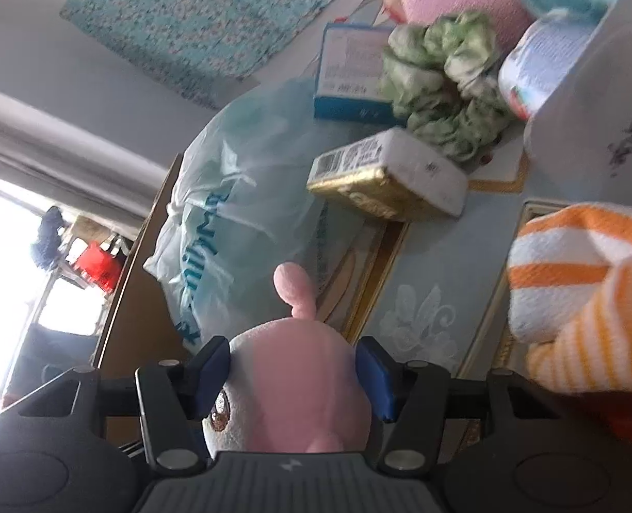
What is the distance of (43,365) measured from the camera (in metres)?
2.01

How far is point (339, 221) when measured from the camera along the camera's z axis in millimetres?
246

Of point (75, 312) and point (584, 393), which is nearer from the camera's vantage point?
point (584, 393)

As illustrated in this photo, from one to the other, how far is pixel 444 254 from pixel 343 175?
0.06 metres

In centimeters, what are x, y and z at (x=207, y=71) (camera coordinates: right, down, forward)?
(-56.2, -98.3, 183.0)

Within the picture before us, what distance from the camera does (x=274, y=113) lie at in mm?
252

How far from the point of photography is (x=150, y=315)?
0.34 meters

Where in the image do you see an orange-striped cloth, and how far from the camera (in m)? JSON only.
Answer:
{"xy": [606, 293], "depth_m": 0.065}

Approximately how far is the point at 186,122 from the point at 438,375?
2058mm

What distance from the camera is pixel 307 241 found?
0.785ft

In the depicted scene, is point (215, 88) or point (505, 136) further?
point (215, 88)

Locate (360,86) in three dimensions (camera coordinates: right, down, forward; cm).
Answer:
(3.0, -11.0, 23.3)

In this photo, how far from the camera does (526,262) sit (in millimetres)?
97

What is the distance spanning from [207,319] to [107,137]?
163.4 cm

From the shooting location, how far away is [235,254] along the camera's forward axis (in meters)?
0.25

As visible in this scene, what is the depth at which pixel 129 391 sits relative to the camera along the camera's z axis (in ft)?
0.26

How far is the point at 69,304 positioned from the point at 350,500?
9.709 ft

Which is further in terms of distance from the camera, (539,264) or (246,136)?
(246,136)
